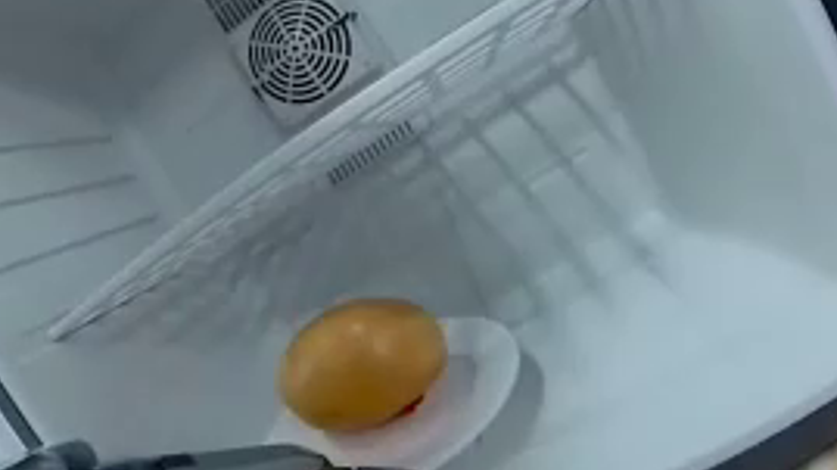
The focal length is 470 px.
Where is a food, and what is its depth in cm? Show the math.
Position in the image: (359, 362)
Opposite edges: (284, 403), (440, 325)
Size in the image = √((440 - 284)² + (403 - 325)²) = 174 px
Actual size ≈ 9.0 cm
Depth = focal length × actual size / size in the image = 470 × 9.0 / 174 = 24.3 cm
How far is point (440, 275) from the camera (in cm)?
37.7
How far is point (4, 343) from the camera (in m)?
0.226
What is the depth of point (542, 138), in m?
0.332
